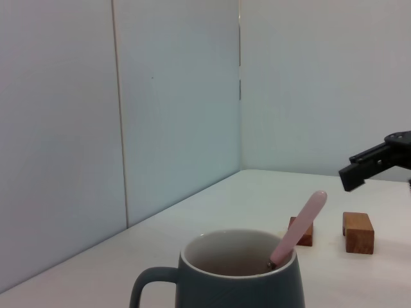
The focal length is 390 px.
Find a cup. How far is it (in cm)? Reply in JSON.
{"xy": [240, 283], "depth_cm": 23.1}
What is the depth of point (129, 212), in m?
0.554
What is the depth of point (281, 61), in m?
0.807
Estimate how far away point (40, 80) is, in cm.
41.7
